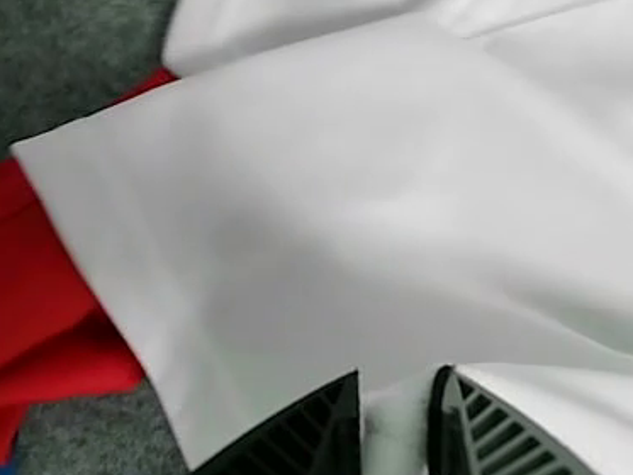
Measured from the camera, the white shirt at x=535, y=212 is 18.9 centimeters away.
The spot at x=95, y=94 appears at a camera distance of 22.0 centimeters.
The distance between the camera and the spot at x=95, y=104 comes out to 22.1 centimeters.
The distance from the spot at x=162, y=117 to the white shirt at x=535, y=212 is 9.6 centimeters.
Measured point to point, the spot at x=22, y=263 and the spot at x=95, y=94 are 5.3 centimeters apart.
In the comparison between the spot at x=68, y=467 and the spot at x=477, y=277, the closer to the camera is the spot at x=477, y=277.
